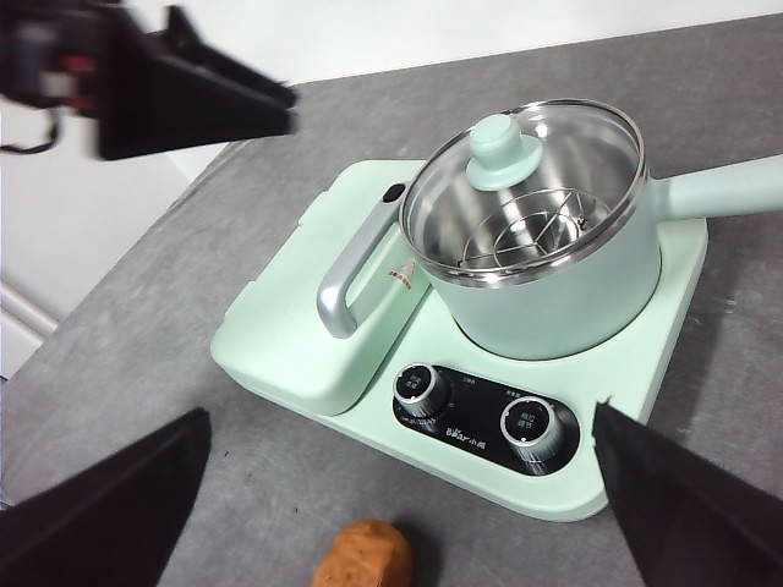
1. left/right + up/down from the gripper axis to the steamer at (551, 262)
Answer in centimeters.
The sideways and vertical offset from the gripper's axis to the steamer at (551, 262) is 8.1 centimeters to the right and 2.2 centimeters down.
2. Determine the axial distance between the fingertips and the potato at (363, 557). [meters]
Roughly 0.156 meters.
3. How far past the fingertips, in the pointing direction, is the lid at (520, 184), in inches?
Still 9.8 inches.
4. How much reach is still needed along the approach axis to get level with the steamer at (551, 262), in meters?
Estimated 0.182 meters.
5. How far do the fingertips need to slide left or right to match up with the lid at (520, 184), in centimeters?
My estimate is 7.6 centimeters to the right.
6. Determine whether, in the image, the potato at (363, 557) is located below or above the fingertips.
In the image, the potato at (363, 557) is below the fingertips.
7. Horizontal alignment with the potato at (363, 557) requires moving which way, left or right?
Left, as far as I can tell.
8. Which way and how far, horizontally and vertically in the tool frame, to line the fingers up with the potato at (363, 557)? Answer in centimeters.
The sideways and vertical offset from the gripper's axis to the potato at (363, 557) is 2.4 centimeters to the left and 20.5 centimeters down.
